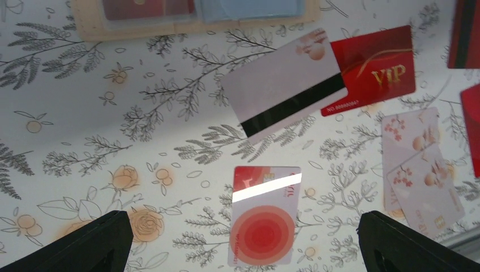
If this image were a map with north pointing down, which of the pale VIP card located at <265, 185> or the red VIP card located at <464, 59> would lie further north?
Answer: the pale VIP card
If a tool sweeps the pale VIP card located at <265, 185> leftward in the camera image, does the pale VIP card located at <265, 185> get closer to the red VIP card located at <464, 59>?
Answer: no
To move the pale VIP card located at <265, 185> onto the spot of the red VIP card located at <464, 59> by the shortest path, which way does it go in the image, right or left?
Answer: right
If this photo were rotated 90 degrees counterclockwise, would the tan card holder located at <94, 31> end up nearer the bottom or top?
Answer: bottom
